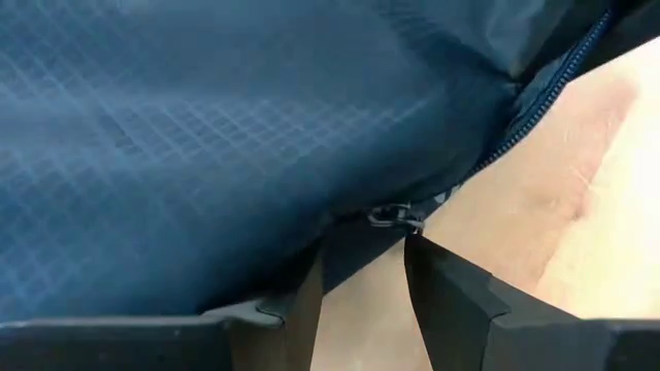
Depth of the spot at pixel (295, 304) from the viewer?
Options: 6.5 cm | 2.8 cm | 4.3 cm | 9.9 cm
6.5 cm
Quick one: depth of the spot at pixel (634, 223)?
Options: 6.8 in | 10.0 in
6.8 in
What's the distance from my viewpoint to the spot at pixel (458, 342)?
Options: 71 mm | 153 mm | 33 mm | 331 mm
71 mm
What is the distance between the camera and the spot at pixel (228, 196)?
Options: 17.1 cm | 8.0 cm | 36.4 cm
8.0 cm
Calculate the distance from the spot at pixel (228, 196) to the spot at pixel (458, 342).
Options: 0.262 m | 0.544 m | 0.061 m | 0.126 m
0.061 m
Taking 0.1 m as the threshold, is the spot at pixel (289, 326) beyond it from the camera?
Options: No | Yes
No
